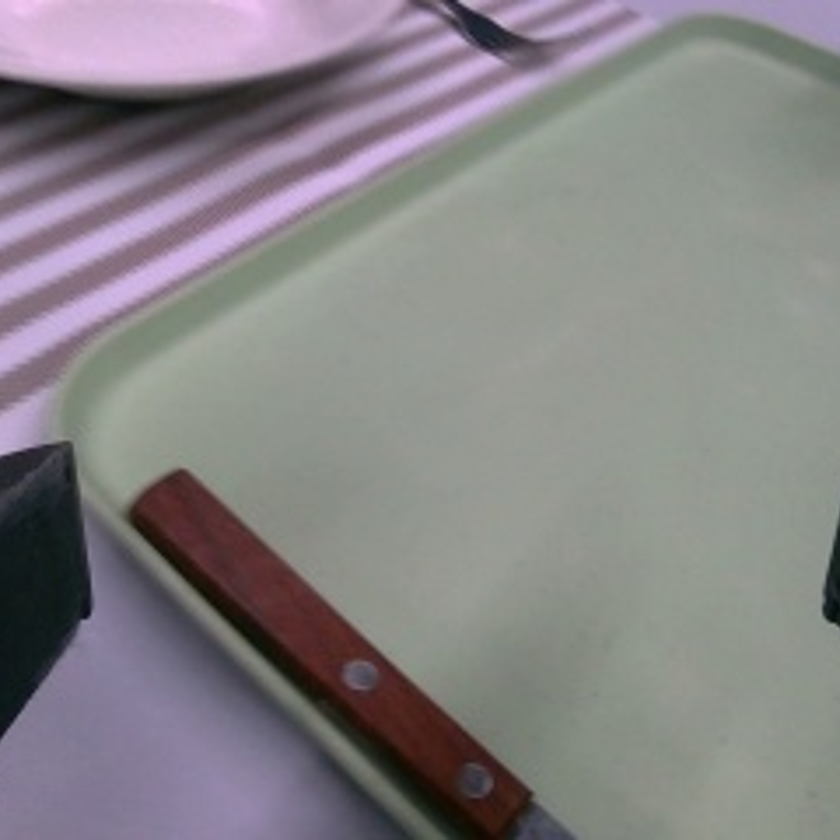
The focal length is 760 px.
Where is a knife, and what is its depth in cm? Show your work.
Location: (327, 659)
Edges: (304, 685), (354, 632)
Apparent span = sqrt((354 - 304)^2 + (685 - 632)^2) = 73 px
Real span ≈ 1.4 cm
Distance = focal length * real span / apparent span = 760 * 1.4 / 73 = 14.6 cm
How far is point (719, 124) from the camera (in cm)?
31.4
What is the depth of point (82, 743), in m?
0.14
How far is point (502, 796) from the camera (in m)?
0.13
